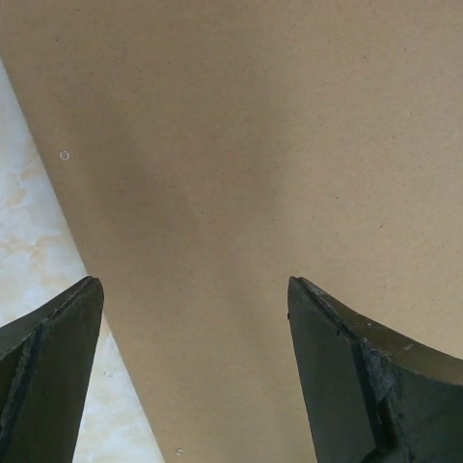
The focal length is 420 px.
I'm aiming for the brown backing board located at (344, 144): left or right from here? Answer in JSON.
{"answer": "right"}
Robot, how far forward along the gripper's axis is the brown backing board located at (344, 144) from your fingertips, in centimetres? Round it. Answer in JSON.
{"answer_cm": 8}
